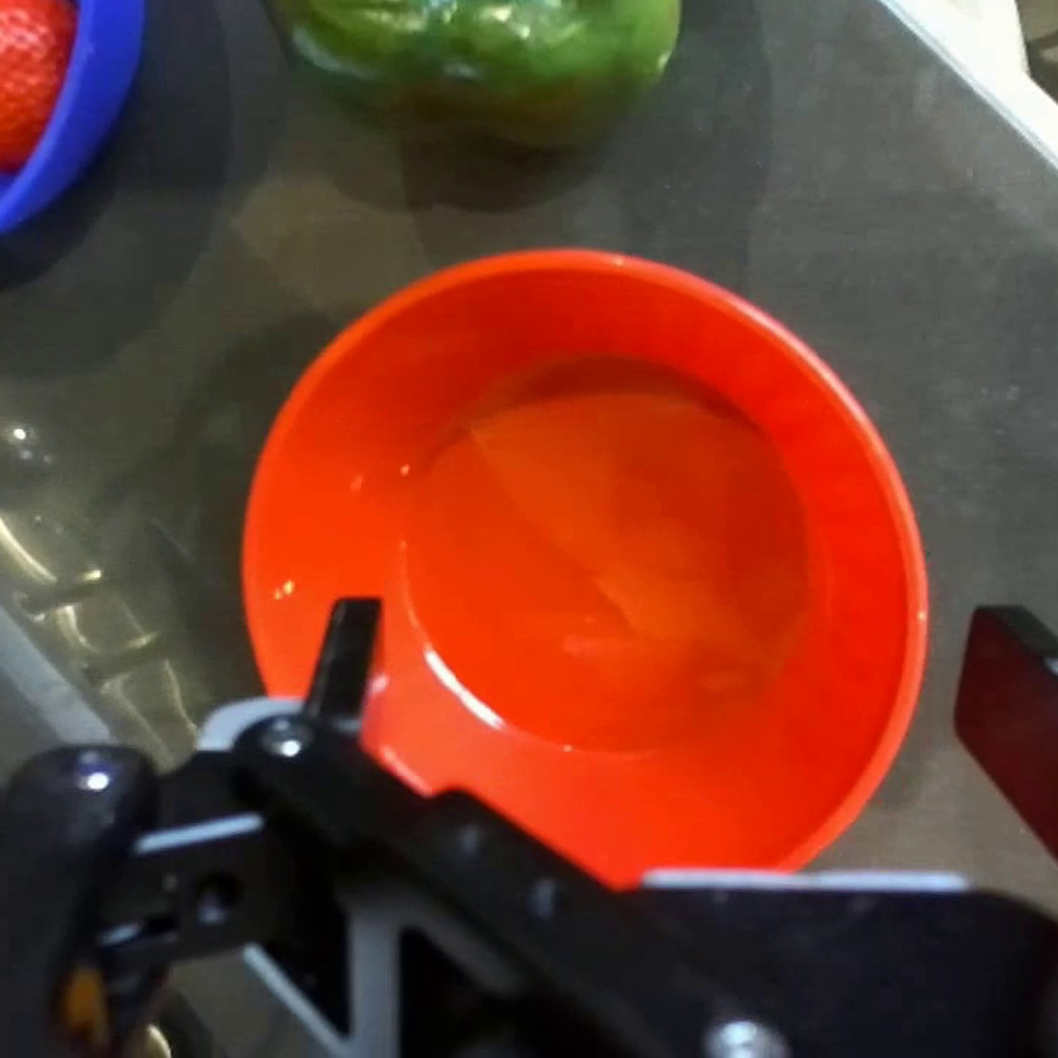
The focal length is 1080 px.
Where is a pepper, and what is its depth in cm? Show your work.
Pixel: (487, 58)
Opposite edges: (321, 74), (661, 74)
Size in the image = 661 - 321 = 340 px
Physical size: about 5.8 cm
Distance from the camera = focal length * physical size / size in the image = 1080 * 5.8 / 340 = 18.4 cm
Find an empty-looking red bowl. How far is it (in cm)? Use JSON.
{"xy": [598, 560], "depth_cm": 25.6}
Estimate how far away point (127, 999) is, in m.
0.097
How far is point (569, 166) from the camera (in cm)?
24.1
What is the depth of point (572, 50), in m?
0.172
